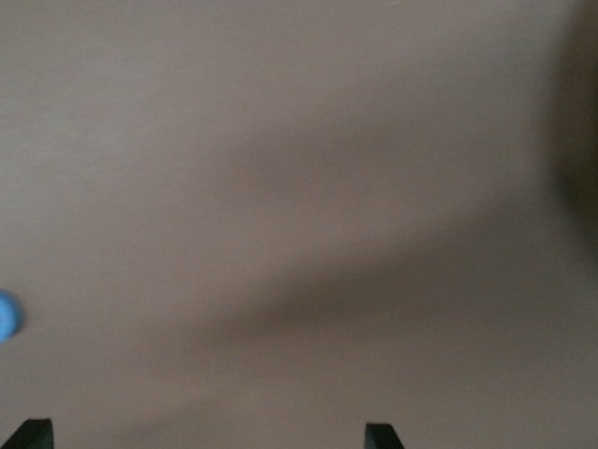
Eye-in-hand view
Q1. Not the pixel distance, the real one: how far is pixel <530, 170> from pixel <517, 353>? Tell me briefly.
A1. About 3.4 inches, straight-line.

Q2. distance pixel <475, 286> and pixel <404, 188>
Tell me briefly.
A2. Just about 2.3 inches.

Q3. Distance of pixel <420, 3> from the lens? Tell me briefly.
A3. The camera is 8.9 inches from pixel <420, 3>.

Q4. Say the depth of pixel <481, 401>. Tell me briefly.
A4. 10.3 inches, roughly.

Q5. How far is pixel <481, 401> away from pixel <420, 3>? Tell me briefly.
A5. Roughly 7.3 inches in a straight line.

